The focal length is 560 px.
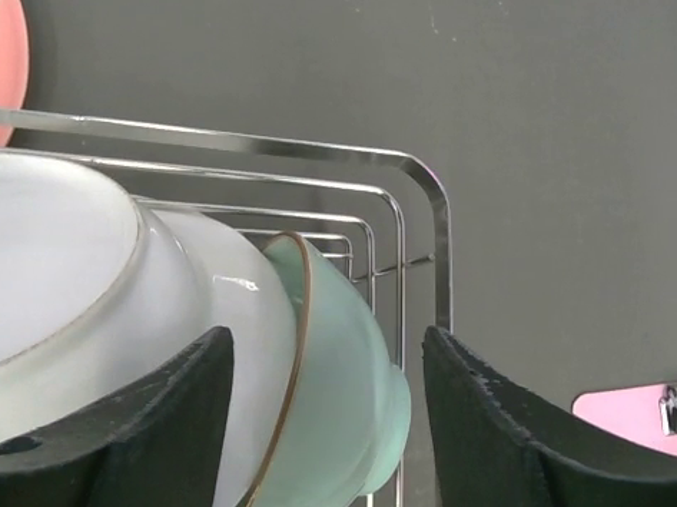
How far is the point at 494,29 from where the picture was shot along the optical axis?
35.5 cm

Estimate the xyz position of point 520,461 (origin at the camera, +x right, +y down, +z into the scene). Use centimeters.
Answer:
(2.4, 2.8, 7.3)

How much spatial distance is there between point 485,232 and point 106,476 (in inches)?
11.46

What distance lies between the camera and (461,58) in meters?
0.35

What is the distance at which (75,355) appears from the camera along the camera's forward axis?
146 mm

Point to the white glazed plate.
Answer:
(15, 274)

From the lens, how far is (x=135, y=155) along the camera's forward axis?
0.973 ft

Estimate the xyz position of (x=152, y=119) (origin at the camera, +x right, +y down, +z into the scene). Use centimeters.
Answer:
(-10.0, -7.2, 30.2)

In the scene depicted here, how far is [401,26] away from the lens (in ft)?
1.12

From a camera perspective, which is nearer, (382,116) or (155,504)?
(155,504)

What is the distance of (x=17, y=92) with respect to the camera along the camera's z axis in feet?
0.92

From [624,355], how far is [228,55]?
29.3 centimetres

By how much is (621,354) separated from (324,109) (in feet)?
0.76

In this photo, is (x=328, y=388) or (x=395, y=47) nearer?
(x=328, y=388)

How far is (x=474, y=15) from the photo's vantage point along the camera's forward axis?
354 mm

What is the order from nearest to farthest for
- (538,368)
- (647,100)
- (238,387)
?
(238,387)
(538,368)
(647,100)

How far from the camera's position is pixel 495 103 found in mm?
346

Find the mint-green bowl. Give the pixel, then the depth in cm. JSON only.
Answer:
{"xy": [345, 403], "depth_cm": 16.6}

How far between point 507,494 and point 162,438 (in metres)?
0.05
